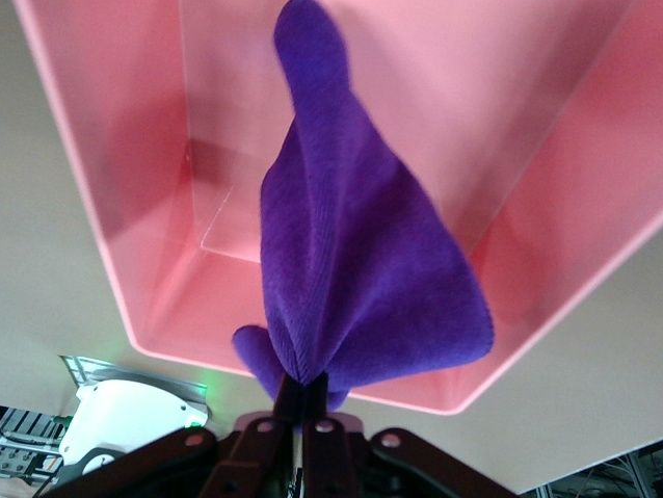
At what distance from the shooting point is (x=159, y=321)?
298 mm

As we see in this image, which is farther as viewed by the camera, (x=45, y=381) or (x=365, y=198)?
(x=45, y=381)

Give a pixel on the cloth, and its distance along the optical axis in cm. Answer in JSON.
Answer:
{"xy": [353, 268], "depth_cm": 16.9}

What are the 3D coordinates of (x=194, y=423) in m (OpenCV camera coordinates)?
(-0.201, 0.257, 0.589)

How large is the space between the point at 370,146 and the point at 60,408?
0.761 meters

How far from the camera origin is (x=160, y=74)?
8.42 inches

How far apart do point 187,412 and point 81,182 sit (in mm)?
489

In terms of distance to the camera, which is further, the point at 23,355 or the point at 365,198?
the point at 23,355

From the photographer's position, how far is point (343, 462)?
0.095 m

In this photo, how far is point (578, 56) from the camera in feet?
0.679

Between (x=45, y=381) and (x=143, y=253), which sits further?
(x=45, y=381)

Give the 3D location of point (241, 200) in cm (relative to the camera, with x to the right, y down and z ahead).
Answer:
(-6.8, -3.7, 30.4)

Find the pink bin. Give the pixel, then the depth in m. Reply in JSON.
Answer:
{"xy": [104, 156], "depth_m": 0.187}

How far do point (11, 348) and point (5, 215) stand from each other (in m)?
0.290

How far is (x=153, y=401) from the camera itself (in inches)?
21.45

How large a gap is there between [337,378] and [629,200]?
141 millimetres

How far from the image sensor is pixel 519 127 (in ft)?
0.772

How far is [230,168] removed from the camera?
0.285 metres

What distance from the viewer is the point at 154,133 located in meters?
0.225
